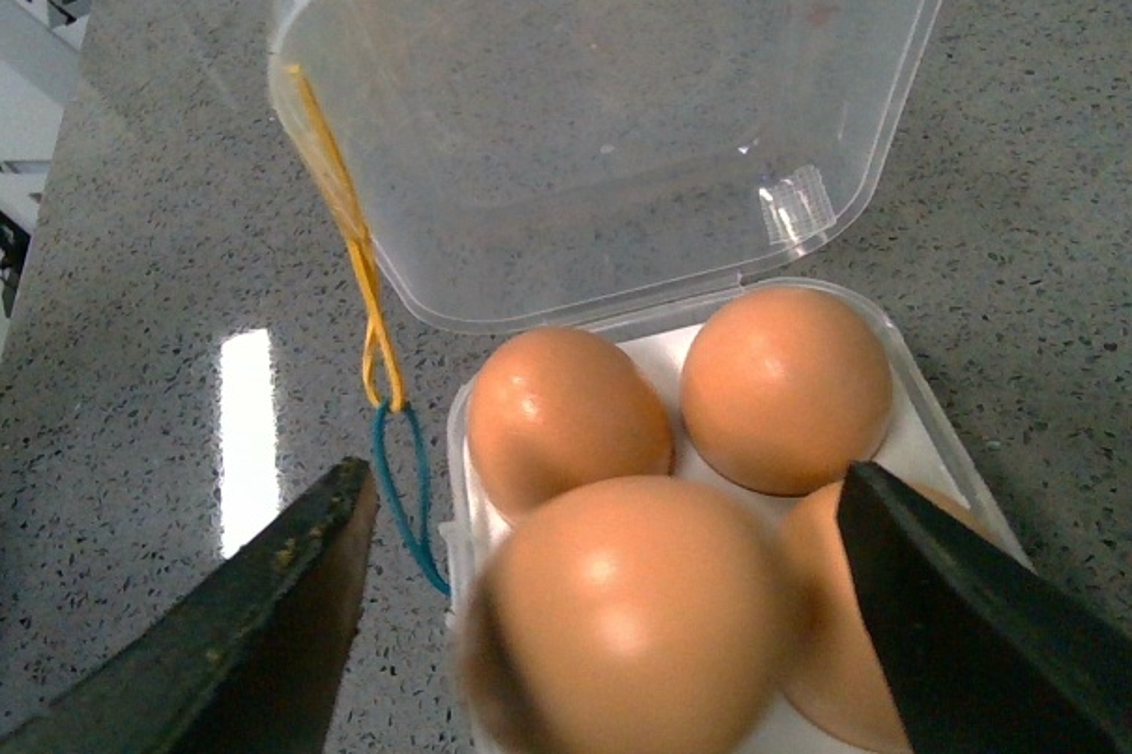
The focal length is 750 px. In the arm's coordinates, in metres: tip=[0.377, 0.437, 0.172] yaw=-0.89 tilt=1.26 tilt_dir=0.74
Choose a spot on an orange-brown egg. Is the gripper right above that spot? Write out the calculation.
Orange-brown egg: pixel (638, 623)
Where the gripper would land: (597, 495)
Offset right in the image ≈ 0.004 m
Offset up in the image ≈ -0.019 m
Image right, in the arm's axes = (cos(yaw), sin(yaw)) = (cos(-0.89), sin(-0.89)) = (0.629, -0.777)
Image up, in the arm's axes = (-sin(yaw), cos(yaw)) = (0.777, 0.629)
Move = offset right * image right + offset up * image up = 0.004 * (0.629, -0.777) + (-0.019) * (0.777, 0.629) = (-0.012, -0.015) m
Target = tip + move = (0.377, 0.437) + (-0.012, -0.015) = (0.365, 0.422) m
Length of the move = sqrt((-0.012)^2 + (-0.015)^2) = 0.019 m
Lined up (within 0.02 m)? 0.019 < 0.02, so yes
